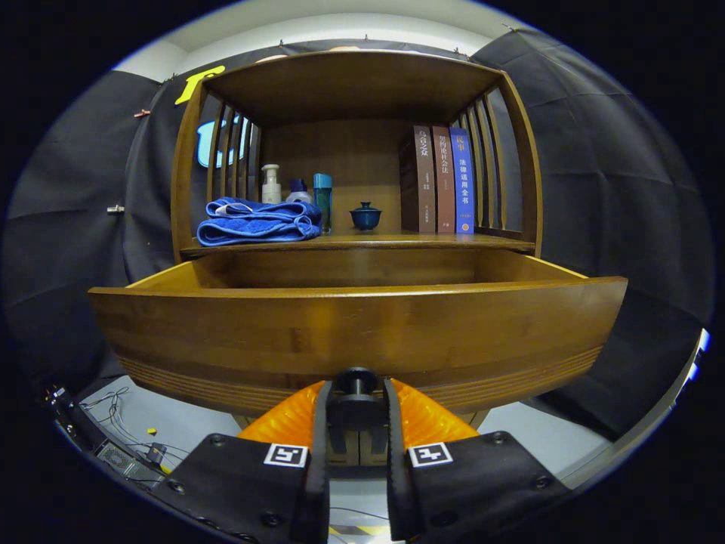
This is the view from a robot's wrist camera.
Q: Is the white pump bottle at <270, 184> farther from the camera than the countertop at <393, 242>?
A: Yes.
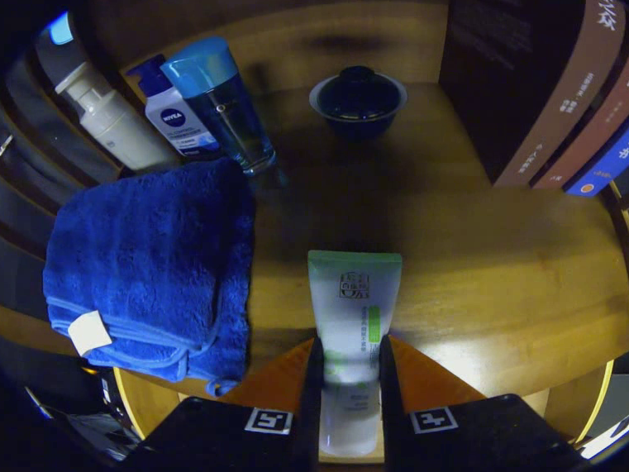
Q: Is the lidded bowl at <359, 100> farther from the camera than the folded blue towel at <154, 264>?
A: Yes.
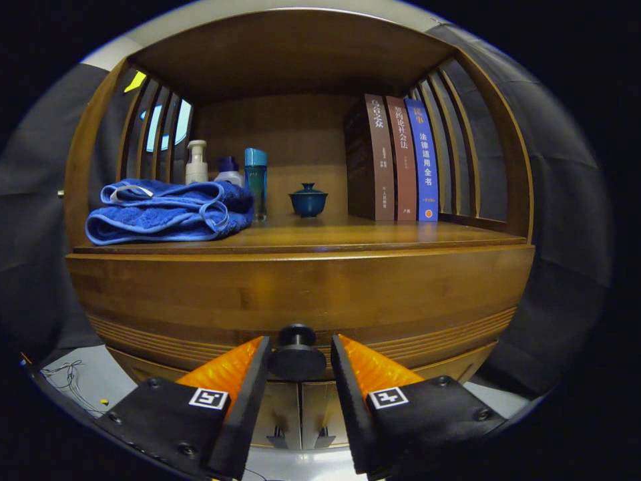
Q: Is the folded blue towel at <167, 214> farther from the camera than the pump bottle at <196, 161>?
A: No.
